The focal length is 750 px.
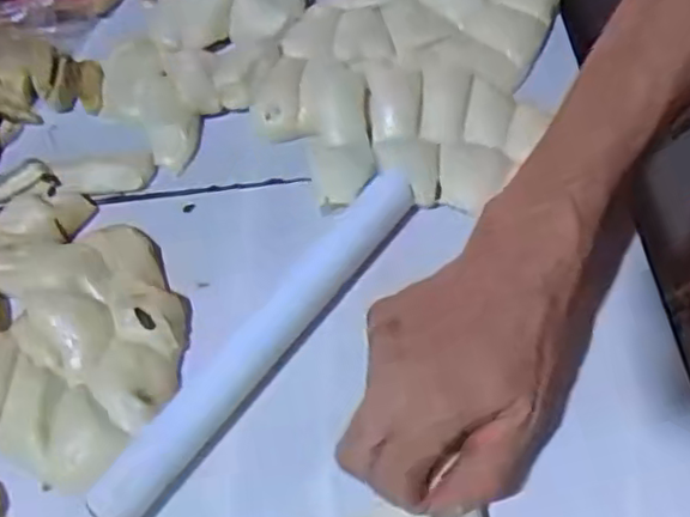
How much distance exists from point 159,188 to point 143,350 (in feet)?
0.388

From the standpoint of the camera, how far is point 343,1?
516mm

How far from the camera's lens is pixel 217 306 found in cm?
41.2

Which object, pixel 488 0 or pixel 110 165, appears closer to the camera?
pixel 110 165

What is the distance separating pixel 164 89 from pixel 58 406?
21.2cm

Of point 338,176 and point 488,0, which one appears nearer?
point 338,176

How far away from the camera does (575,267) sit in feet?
1.057

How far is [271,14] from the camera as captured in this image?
0.518m

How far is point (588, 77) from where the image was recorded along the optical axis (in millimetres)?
360

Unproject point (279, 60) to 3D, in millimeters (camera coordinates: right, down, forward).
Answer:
(-41, -124, 480)

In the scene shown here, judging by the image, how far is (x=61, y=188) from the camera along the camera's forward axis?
1.462 ft

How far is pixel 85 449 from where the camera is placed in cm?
35.5

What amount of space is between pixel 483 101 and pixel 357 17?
0.108 meters

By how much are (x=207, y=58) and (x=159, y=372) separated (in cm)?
21.5

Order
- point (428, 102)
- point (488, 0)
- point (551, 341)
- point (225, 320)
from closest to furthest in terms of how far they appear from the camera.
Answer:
point (551, 341)
point (225, 320)
point (428, 102)
point (488, 0)

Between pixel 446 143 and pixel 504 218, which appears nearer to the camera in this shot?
pixel 504 218

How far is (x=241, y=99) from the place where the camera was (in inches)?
18.51

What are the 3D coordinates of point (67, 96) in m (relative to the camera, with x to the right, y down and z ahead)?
(-0.177, -0.103, 0.489)

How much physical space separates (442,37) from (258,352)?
0.247 metres

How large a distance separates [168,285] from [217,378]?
66 mm

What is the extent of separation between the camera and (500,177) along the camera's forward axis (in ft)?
1.421

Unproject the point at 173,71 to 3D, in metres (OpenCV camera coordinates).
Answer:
(-0.109, -0.119, 0.486)

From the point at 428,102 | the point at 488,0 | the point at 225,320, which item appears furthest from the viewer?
the point at 488,0
